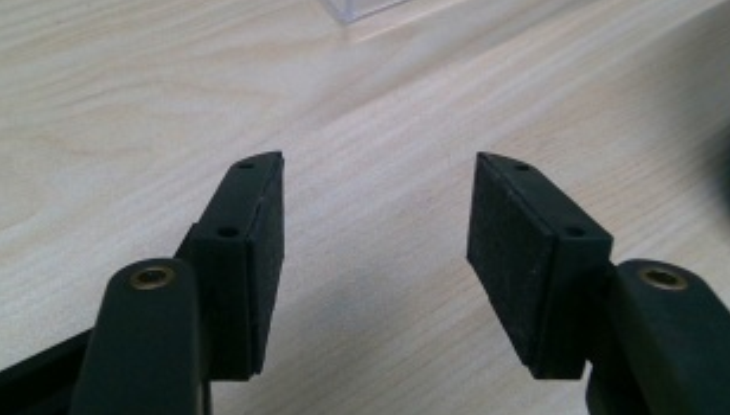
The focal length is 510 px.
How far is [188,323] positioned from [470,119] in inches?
4.78

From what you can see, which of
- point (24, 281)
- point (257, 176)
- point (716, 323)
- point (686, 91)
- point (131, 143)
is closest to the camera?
point (716, 323)

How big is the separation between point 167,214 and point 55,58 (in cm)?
6.8

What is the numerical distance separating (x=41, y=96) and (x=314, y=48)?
0.084 metres

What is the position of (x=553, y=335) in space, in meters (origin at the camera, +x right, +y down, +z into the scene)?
(0.030, 0.020, 0.084)

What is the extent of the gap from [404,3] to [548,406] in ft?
0.453

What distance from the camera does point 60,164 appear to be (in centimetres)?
13.7

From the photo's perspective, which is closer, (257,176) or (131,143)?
(257,176)

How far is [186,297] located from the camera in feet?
0.221

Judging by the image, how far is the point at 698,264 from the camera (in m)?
0.148

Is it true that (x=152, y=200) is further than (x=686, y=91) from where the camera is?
No

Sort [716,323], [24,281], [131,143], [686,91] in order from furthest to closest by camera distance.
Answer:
1. [686,91]
2. [131,143]
3. [24,281]
4. [716,323]

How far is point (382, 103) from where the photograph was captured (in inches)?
6.35

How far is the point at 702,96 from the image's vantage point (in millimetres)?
181

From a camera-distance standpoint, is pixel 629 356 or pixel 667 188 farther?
pixel 667 188

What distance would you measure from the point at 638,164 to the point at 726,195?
2.8 centimetres

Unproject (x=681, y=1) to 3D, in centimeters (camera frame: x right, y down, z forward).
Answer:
(12.5, -8.2, 20.5)

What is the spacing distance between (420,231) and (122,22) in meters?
0.119

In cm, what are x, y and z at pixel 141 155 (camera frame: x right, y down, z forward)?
(-6.3, -1.5, 14.2)

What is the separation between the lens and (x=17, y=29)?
15.7 cm

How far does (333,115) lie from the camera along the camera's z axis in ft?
0.514

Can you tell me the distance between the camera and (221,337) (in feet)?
0.261

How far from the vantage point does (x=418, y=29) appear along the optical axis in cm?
17.9
